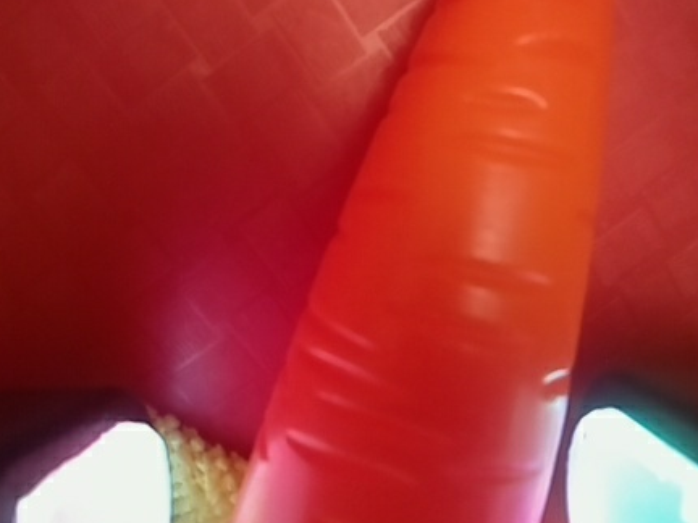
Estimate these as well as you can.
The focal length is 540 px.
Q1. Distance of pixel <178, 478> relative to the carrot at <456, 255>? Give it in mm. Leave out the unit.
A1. 48

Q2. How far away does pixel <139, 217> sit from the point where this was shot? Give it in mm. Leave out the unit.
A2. 61

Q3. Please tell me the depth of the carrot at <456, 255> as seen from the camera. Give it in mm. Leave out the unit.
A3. 45

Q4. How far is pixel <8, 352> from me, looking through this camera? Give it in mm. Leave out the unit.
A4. 64

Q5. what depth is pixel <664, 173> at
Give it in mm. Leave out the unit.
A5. 64

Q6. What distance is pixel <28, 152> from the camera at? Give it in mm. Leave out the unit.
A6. 58

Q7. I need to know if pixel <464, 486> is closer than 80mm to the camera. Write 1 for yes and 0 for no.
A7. 1

